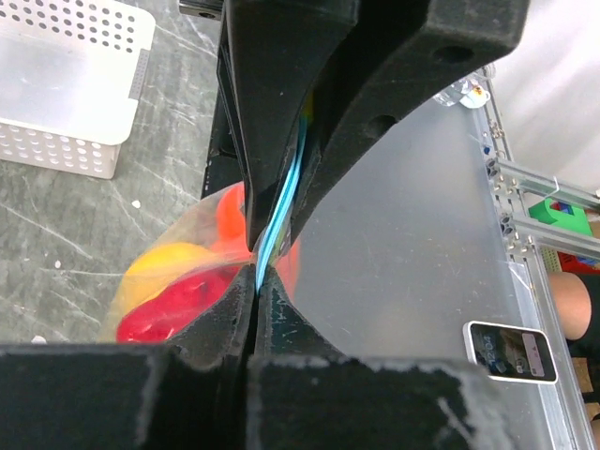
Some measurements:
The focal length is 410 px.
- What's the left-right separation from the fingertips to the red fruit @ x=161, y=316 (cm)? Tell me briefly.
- Probably 4.0cm to the left.
